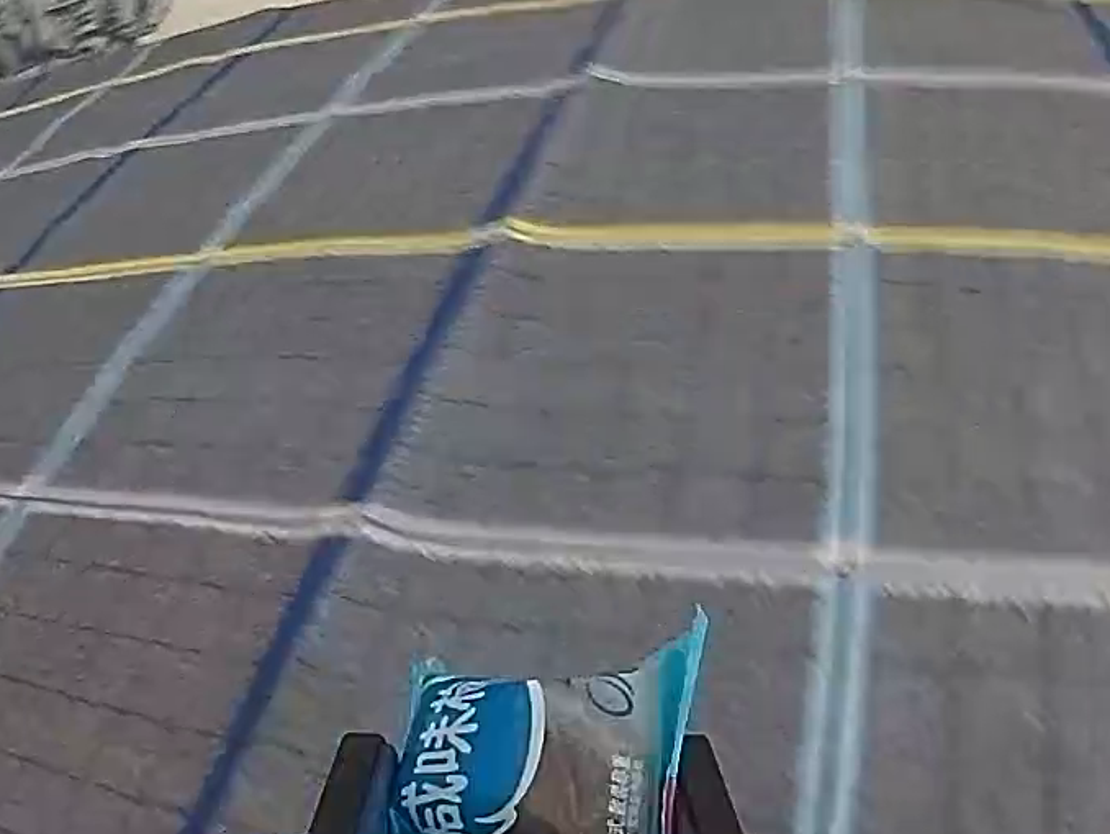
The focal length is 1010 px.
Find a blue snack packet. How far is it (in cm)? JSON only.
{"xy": [527, 784], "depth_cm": 10.3}
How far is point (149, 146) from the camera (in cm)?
42.2
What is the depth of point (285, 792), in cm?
16.9
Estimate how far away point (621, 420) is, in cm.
21.7
